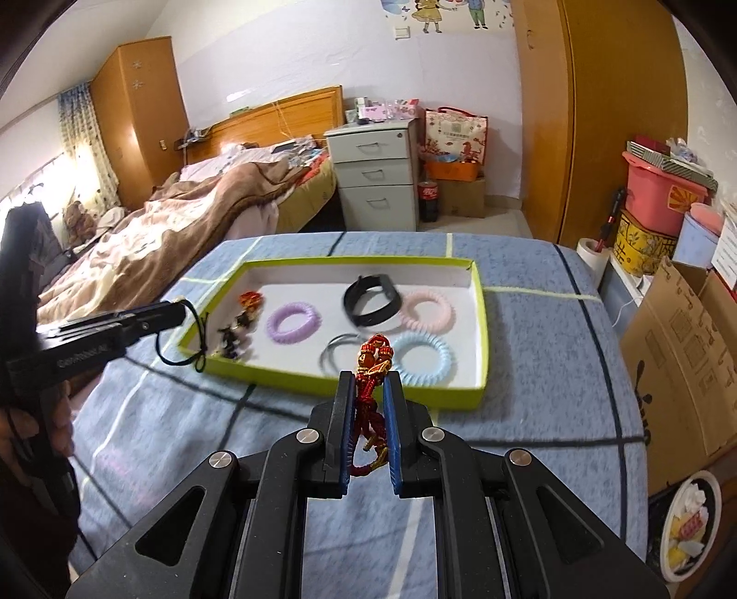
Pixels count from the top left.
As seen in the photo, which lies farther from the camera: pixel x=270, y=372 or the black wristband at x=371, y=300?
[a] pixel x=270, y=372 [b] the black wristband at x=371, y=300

b

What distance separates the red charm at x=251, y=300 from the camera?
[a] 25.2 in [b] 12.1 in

b

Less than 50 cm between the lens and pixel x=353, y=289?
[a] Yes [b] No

a

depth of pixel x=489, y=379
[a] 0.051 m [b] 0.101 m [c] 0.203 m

c

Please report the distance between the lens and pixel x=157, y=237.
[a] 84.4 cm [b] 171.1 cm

a

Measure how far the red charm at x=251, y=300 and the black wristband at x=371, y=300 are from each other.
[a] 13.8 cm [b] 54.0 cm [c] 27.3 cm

a

